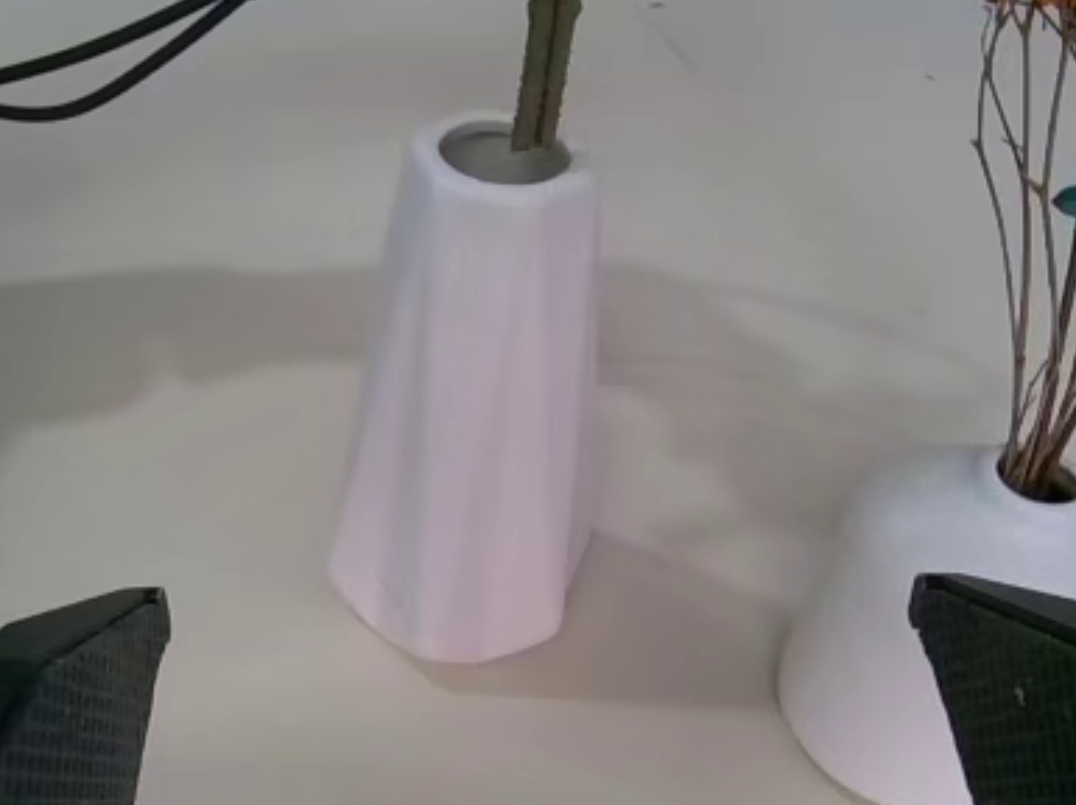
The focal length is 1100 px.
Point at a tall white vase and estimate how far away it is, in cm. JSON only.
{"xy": [462, 540], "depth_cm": 28.3}
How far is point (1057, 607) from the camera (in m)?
0.09
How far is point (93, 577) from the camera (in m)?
0.34
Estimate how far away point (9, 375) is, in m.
0.40
